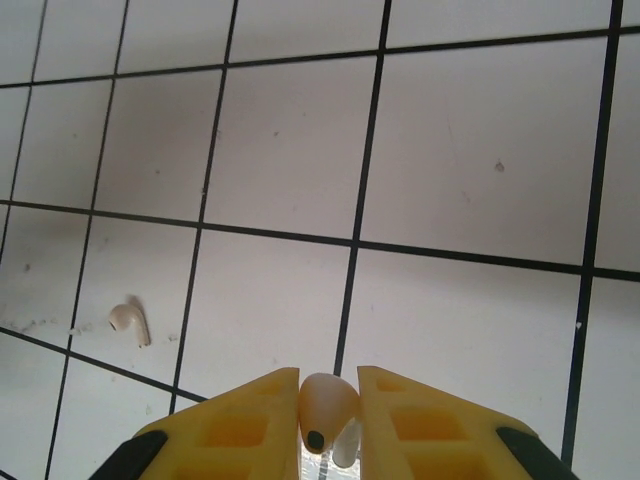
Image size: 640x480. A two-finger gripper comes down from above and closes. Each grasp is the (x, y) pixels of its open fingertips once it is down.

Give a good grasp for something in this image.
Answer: [[114, 336], [148, 312]]

